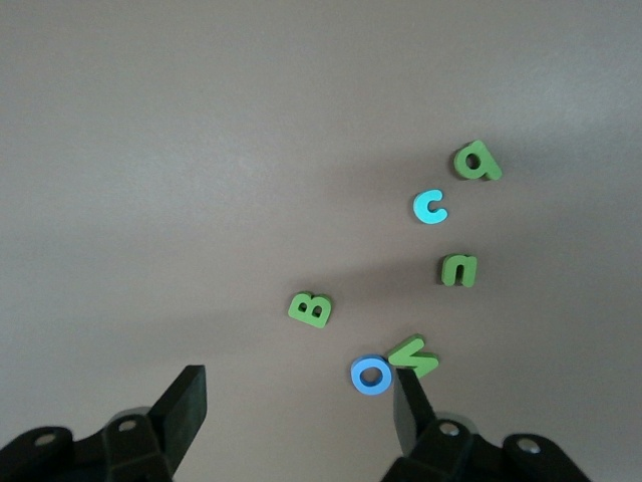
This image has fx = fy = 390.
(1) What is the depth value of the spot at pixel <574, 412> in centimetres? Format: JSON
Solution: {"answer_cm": 32.1}
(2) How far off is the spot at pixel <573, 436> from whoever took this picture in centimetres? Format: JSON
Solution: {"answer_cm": 32.5}
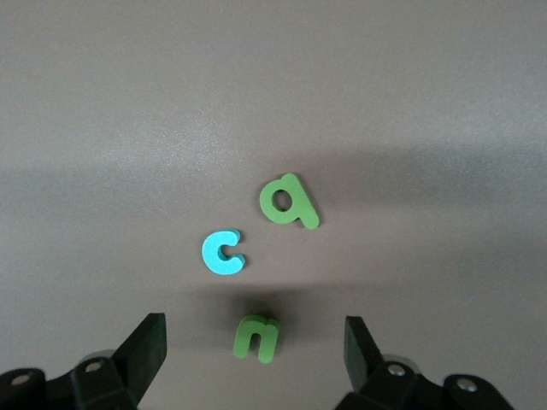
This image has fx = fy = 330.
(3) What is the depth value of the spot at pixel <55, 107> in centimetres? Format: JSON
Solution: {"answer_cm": 18.6}
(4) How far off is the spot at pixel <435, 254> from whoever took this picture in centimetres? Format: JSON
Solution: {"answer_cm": 18.1}
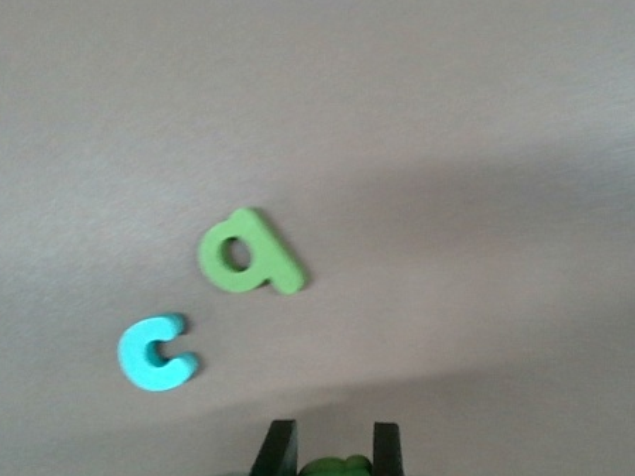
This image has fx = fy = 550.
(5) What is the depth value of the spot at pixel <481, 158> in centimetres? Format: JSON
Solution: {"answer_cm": 17.9}
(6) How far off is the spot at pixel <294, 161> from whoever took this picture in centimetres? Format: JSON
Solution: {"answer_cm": 18.5}
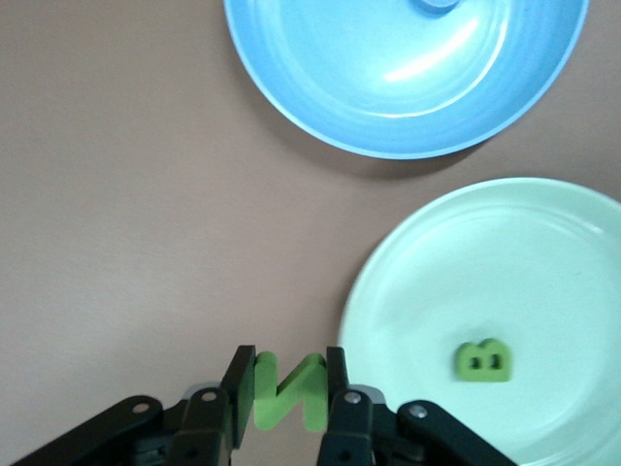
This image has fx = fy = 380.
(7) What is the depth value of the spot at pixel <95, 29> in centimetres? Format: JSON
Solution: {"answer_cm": 23.8}
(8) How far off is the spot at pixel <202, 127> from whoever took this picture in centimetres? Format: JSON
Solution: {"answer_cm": 23.8}
